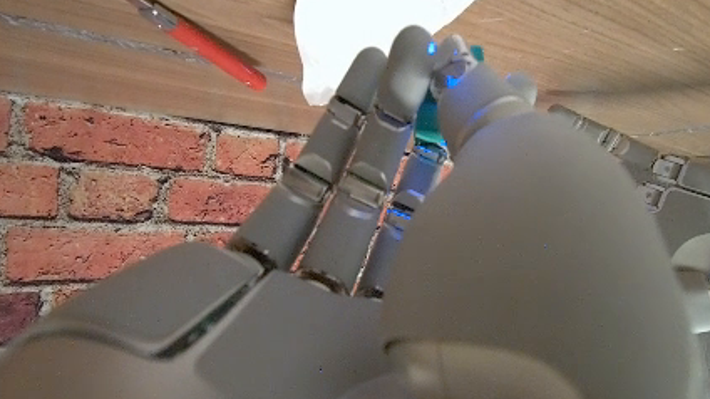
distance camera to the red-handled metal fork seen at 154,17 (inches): 9.2
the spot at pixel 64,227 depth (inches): 20.3
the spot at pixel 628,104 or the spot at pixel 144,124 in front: spot at pixel 628,104
